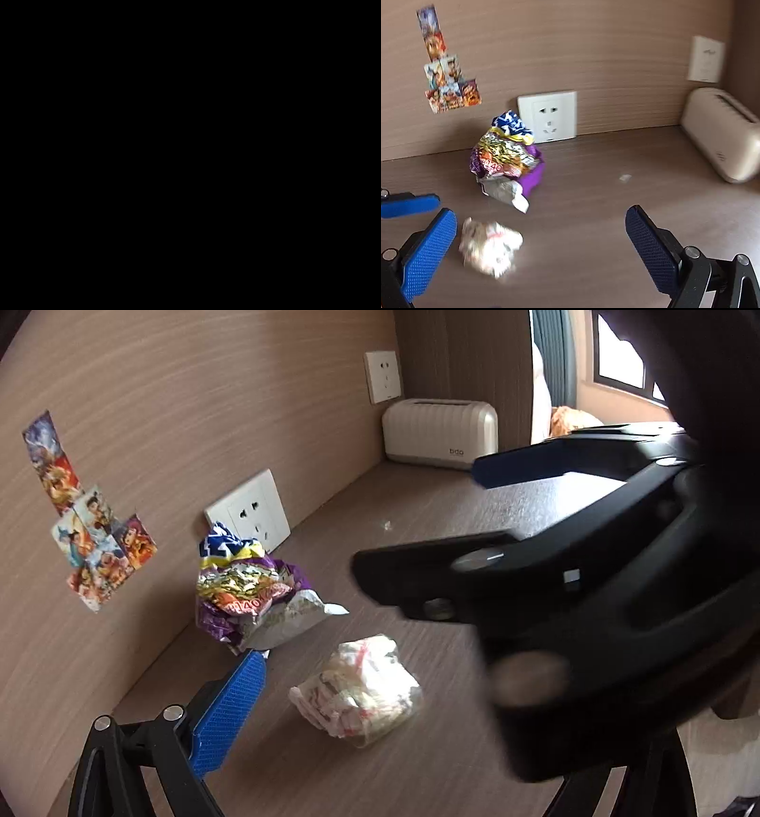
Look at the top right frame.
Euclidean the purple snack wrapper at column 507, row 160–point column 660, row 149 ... 9.5 inches.
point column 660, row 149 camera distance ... 13.0 inches.
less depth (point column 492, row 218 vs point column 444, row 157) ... Point column 492, row 218.
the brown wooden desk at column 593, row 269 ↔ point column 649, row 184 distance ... 5.6 inches.
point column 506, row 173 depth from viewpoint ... 9.1 inches.
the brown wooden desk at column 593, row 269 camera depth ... 7.4 inches.
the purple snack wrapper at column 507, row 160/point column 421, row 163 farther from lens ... Point column 421, row 163.
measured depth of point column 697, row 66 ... 11.9 inches.
